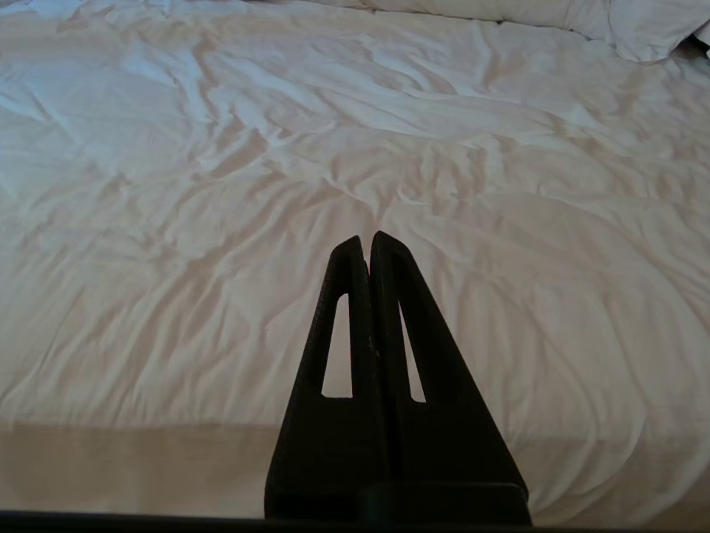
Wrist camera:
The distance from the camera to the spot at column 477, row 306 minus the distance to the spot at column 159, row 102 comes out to -10.0 inches.
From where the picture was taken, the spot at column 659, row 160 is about 27.3 inches away.
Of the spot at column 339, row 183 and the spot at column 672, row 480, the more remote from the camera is the spot at column 339, row 183.
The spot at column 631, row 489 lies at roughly 16.3 inches from the camera.
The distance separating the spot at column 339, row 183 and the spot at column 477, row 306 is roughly 9.2 inches.
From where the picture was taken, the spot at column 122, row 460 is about 15.6 inches away.
